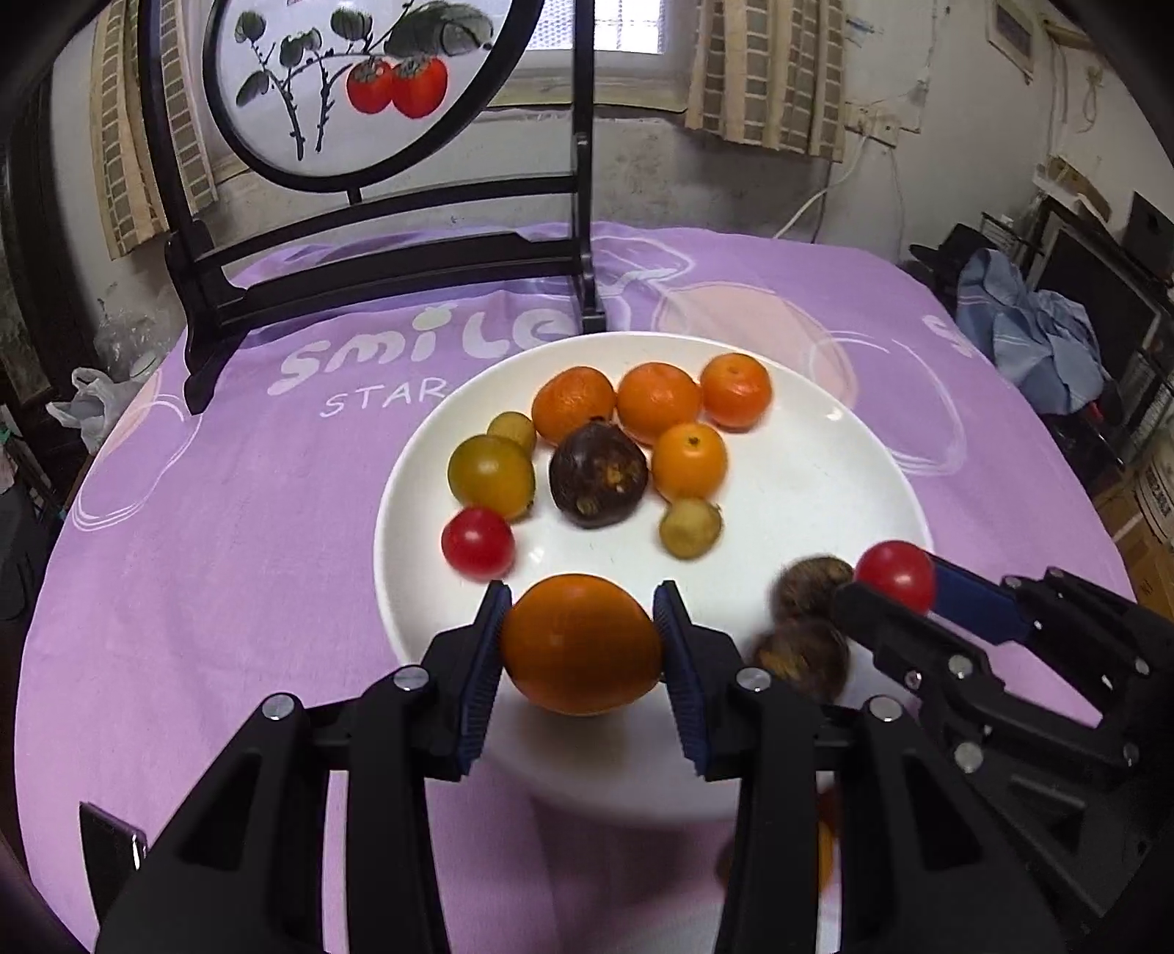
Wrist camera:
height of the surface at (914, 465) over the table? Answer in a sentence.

Its height is 0.0cm.

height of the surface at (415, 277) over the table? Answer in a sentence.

It's 2.5cm up.

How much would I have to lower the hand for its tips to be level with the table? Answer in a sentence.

I'd estimate 5.2cm.

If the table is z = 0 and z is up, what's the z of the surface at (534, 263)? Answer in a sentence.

It's 2.5cm up.

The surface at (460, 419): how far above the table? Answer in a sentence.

It's 1.8cm up.

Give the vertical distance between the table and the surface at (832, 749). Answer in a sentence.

It's 10.0cm up.

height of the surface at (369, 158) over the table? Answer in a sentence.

Its height is 13.2cm.

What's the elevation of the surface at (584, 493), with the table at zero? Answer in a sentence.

It's 2.3cm up.

